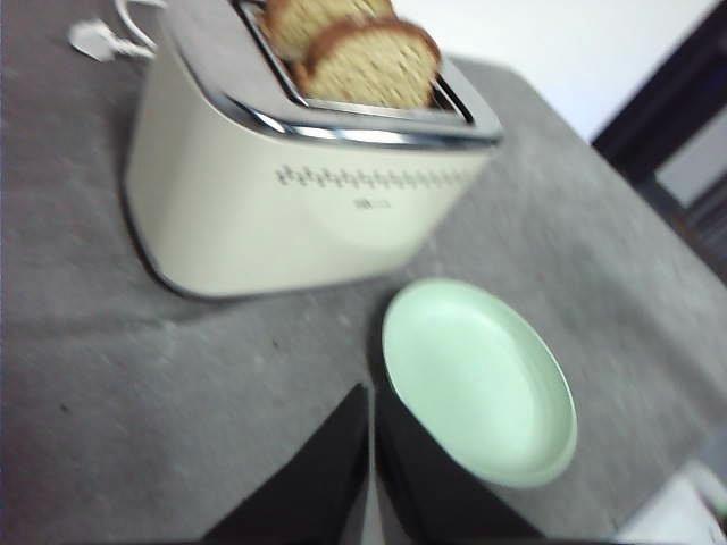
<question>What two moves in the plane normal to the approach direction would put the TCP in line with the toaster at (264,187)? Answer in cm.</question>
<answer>6.6 centimeters left, then 1.0 centimeters up</answer>
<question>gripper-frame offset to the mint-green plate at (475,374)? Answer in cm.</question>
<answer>9.7 centimeters right, then 19.1 centimeters down, then 32.2 centimeters forward</answer>
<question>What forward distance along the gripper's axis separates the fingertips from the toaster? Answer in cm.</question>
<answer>20.5 centimeters</answer>
